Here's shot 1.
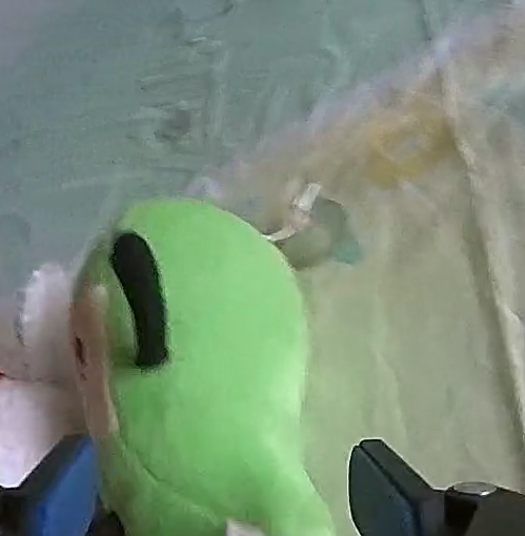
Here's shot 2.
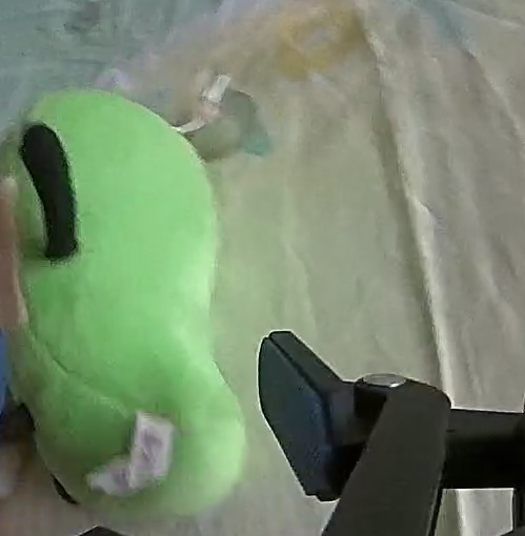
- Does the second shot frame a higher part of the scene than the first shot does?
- no
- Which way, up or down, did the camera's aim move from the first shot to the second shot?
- down
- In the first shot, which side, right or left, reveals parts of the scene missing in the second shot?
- left
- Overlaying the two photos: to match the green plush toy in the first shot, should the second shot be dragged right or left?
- right
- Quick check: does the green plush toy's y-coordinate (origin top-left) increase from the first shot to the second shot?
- no
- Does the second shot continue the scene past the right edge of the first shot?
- yes
